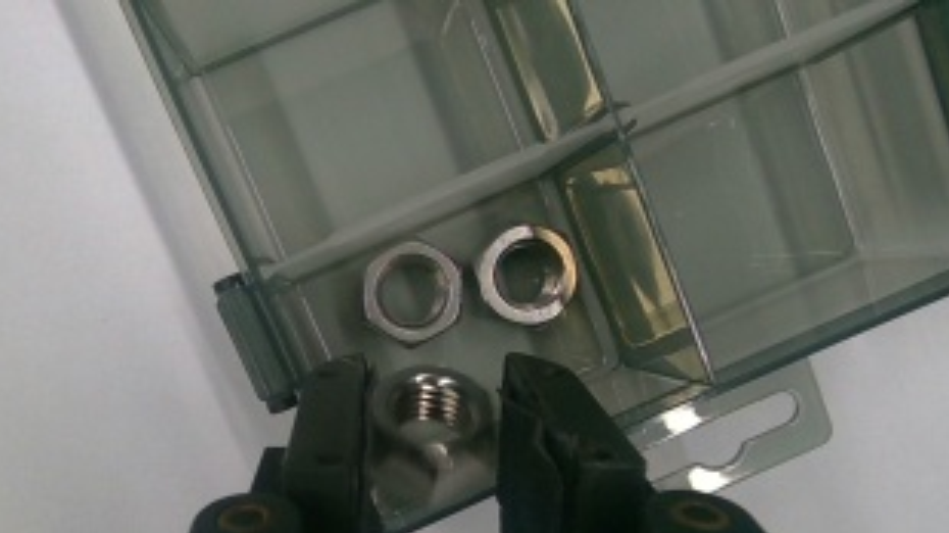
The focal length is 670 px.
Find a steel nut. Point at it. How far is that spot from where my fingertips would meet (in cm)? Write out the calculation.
Where the fingertips would meet: at (431, 406), depth ≈ 11.2 cm
Steel nut: at (414, 255), depth ≈ 13.6 cm
Ahead = object depth − fingertip depth = 13.6 − 11.2 = 2.4 cm
Right of the fingertips ≈ -0.1 cm
Down from the fingertips ≈ -2.9 cm
Total distance = √(ahead² + right² + down²) = √(2.4² + (-0.1)² + (-2.9)²) = 3.8 cm
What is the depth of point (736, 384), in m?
0.113
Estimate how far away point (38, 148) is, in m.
0.141
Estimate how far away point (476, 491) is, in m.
0.095
